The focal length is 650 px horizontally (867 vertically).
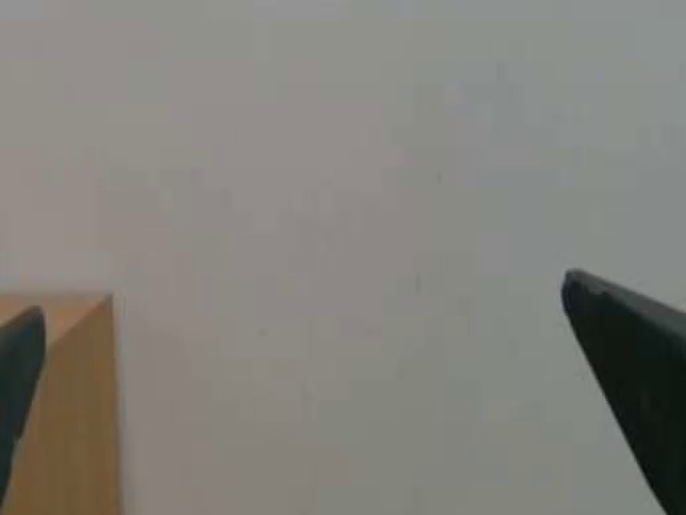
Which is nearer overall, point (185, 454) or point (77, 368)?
point (77, 368)

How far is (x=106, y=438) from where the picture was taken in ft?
2.273

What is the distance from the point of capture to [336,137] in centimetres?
74.4

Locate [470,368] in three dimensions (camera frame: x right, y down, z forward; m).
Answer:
(0.148, 0.098, 0.798)

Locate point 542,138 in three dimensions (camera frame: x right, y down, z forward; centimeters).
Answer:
(22.2, -10.2, 76.8)

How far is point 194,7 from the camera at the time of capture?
0.707 metres

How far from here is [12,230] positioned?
72.0 centimetres

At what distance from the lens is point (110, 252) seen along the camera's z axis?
2.413 feet

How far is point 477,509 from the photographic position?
0.825m

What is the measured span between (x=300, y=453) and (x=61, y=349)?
330mm

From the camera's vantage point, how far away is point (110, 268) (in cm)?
73.8

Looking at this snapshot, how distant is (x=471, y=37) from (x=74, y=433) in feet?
1.723

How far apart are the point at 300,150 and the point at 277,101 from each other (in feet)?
0.161

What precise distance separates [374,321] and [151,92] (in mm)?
328

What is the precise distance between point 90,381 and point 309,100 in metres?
0.333

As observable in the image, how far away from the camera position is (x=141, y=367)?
758 millimetres

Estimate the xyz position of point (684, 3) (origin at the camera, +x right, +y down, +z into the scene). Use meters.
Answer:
(0.372, -0.211, 0.762)

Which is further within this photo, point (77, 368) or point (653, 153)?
point (653, 153)

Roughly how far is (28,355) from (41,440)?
44.6cm

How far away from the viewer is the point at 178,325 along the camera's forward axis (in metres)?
0.756
